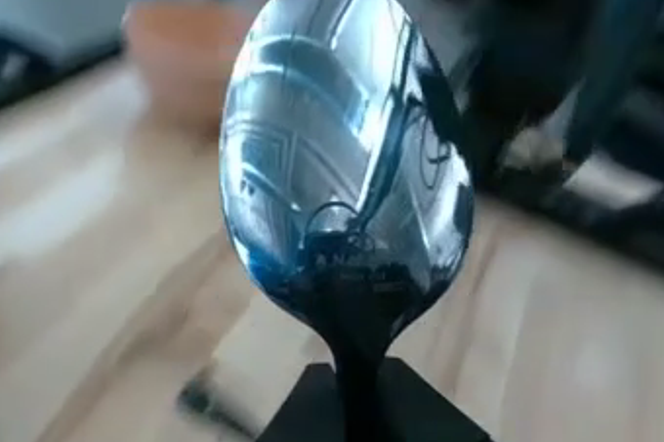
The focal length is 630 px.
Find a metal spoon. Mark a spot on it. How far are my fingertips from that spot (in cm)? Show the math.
Where the fingertips would meet: pixel (345, 388), depth: about 11.0 cm
Metal spoon: pixel (344, 153), depth: about 9.7 cm
Ahead = object depth - fingertip depth = 9.7 - 11.0 = -1.3 cm
Right of the fingertips: about -0.1 cm
Down from the fingertips: about -3.8 cm
Total distance = sqrt(ahead^2 + right^2 + down^2) = sqrt((-1.3)^2 + (-0.1)^2 + (-3.8)^2) = 4.0 cm
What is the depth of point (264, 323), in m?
0.412
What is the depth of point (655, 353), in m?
0.482
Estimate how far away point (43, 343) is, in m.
0.362
